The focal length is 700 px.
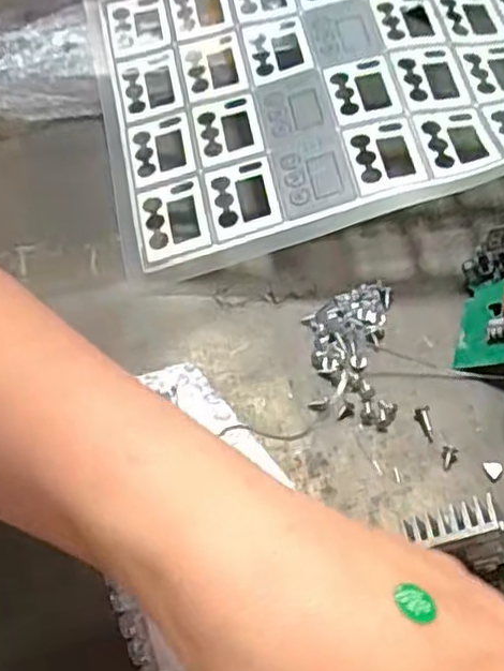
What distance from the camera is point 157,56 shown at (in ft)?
1.265

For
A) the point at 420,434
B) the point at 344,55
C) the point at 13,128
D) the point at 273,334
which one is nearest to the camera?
the point at 420,434

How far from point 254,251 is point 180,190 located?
0.051m

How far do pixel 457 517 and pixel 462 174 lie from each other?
0.163 metres

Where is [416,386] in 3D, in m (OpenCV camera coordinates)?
(0.070, 0.022, 0.293)

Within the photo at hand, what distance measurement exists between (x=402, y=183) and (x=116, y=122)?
152mm

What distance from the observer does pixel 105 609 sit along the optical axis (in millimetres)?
231

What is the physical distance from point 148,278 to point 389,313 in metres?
0.107

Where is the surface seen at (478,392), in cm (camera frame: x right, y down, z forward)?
(9.6, 2.4, 29.0)

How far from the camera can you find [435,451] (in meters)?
0.274

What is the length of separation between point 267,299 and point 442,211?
10.4 centimetres

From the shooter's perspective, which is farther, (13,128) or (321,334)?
(13,128)

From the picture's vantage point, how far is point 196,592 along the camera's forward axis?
13.0 cm

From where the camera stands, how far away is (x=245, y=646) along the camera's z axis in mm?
126

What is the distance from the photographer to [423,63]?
13.76 inches

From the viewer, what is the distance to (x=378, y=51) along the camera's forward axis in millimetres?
355

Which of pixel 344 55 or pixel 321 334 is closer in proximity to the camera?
pixel 321 334

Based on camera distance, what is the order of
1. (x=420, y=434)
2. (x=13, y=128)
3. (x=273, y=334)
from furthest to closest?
1. (x=13, y=128)
2. (x=273, y=334)
3. (x=420, y=434)

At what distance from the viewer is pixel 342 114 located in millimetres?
337

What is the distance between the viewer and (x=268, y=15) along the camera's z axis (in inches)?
15.12

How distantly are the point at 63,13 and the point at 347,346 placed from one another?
241 mm

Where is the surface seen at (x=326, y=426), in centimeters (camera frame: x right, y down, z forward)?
(3.1, 3.7, 28.4)

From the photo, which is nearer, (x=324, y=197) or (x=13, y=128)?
(x=324, y=197)
